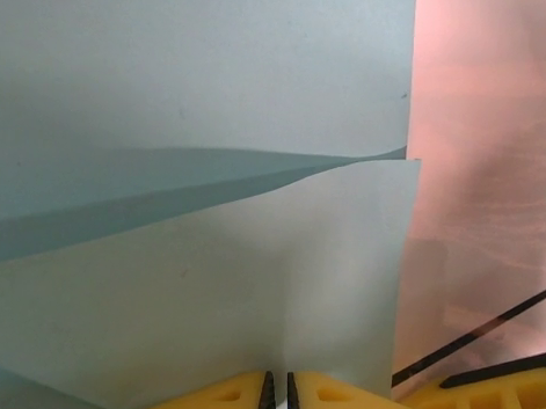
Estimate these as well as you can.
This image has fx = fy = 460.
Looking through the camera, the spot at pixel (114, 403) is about 3 inches away.
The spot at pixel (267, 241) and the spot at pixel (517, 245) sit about 4 inches from each other.
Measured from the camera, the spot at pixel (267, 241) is 3 inches away.
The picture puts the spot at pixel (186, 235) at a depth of 3 inches.
